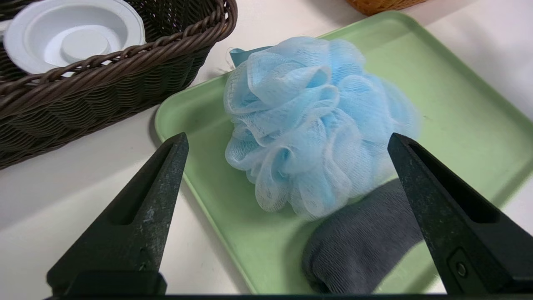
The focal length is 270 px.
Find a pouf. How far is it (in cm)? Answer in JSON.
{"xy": [307, 121], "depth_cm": 16.0}
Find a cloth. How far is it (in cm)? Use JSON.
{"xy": [358, 246], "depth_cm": 19.1}
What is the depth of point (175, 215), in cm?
22.0
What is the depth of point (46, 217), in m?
0.20
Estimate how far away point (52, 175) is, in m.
0.22
